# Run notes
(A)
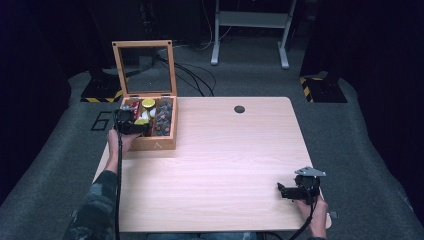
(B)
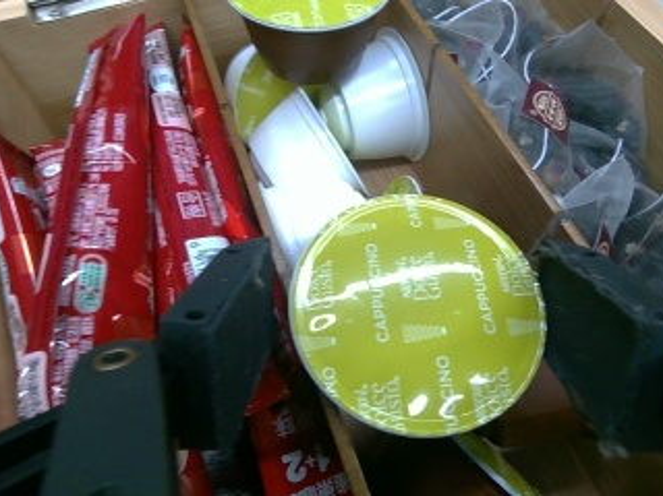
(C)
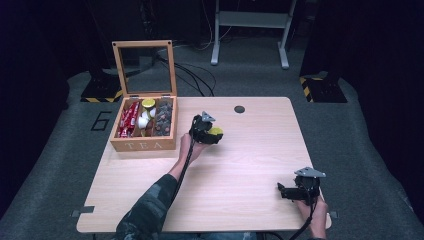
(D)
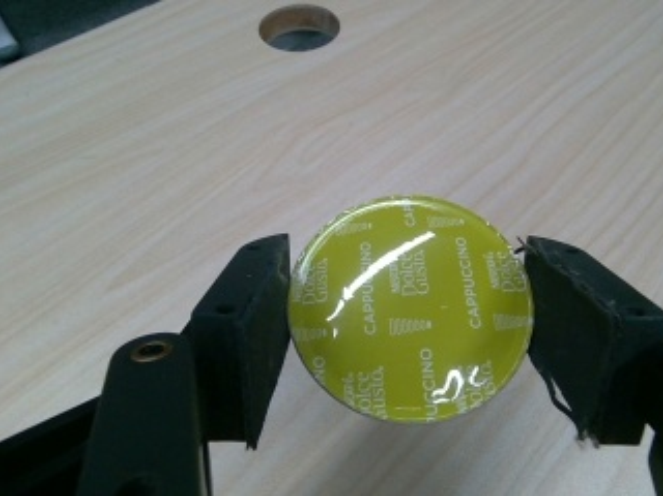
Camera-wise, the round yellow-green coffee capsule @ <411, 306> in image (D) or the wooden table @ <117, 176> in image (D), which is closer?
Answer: The round yellow-green coffee capsule.
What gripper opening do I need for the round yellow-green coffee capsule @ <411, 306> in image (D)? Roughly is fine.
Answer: 4 centimeters.
